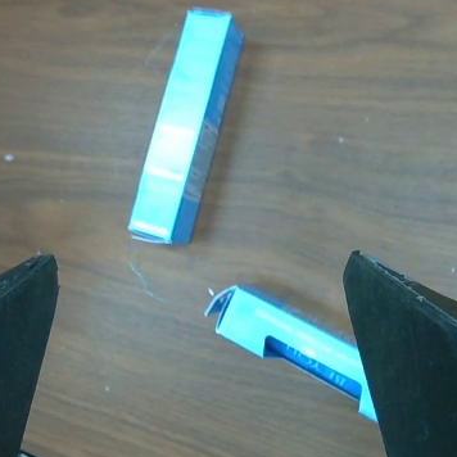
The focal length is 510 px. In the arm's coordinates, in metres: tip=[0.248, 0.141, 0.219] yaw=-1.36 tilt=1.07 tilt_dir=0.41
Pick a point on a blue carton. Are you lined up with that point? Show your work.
Blue carton: pixel (184, 140)
Where the gripper would land if lowered straight down: (305, 274)
Offset right in the picture ≈ -0.072 m
Offset up in the picture ≈ 0.088 m
Picture right, in the arm's axes = (cos(yaw), sin(yaw)) = (cos(-1.36), sin(-1.36)) = (0.209, -0.978)
Picture up, in the arm's axes = (-sin(yaw), cos(yaw)) = (0.978, 0.209)
Move = offset right · picture right + offset up · picture up = -0.072 · (0.209, -0.978) + 0.088 · (0.978, 0.209) = (0.071, 0.089) m
Goal = tip + move = (0.248, 0.141) + (0.071, 0.089) = (0.319, 0.230) m
Length of the move = √(0.071² + 0.089²) = 0.114 m
Lined up (within 0.02 m)? 0.114 ≥ 0.02, so no
